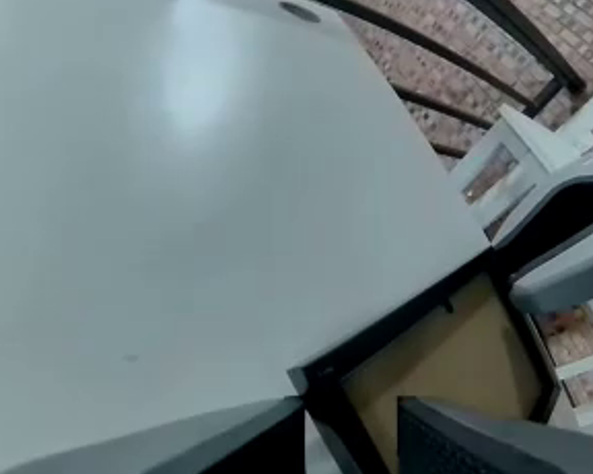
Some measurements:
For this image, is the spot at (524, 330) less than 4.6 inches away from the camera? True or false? false
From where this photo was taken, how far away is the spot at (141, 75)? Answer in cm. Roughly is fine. about 20 centimeters
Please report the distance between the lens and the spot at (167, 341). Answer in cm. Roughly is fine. about 12 centimeters
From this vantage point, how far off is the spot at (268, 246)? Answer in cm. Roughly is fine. about 16 centimeters
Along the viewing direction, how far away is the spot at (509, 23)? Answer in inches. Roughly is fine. about 27 inches
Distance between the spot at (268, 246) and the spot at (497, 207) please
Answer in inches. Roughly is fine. about 54 inches
